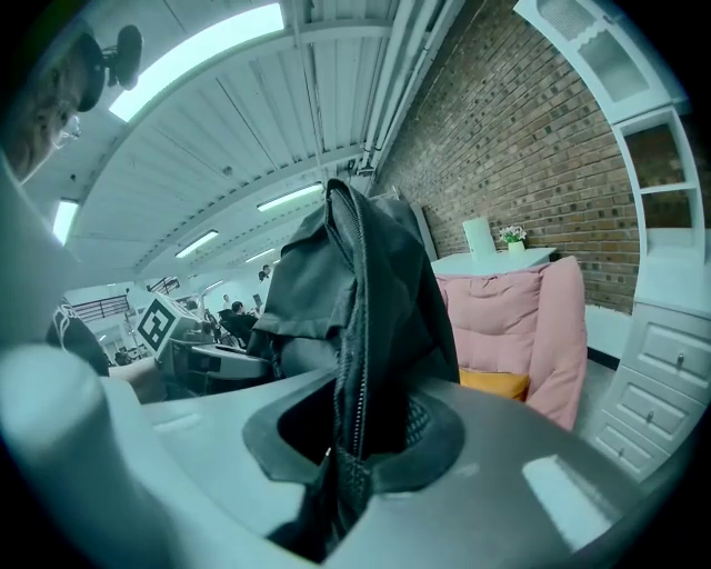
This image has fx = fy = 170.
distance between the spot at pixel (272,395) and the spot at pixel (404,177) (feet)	9.2
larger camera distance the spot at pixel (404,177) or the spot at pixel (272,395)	spot at pixel (404,177)
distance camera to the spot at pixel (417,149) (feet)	5.3
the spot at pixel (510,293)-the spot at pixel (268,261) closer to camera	spot at pixel (510,293)
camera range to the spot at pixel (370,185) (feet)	11.5
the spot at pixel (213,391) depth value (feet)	0.6
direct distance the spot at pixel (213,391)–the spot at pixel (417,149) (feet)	8.2
